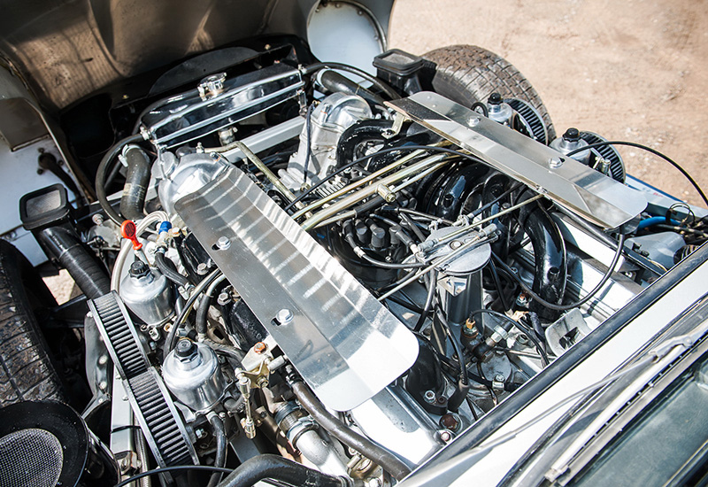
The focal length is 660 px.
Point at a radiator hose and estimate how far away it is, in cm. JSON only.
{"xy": [135, 183], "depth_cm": 135.7}
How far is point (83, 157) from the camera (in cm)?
155.4
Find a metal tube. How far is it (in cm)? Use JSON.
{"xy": [369, 191], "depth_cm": 113.2}
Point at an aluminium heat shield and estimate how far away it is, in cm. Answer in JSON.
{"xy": [526, 160], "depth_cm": 113.8}
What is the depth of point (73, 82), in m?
1.454
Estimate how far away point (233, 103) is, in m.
1.443
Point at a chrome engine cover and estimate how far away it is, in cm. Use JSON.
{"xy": [299, 293], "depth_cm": 101.2}
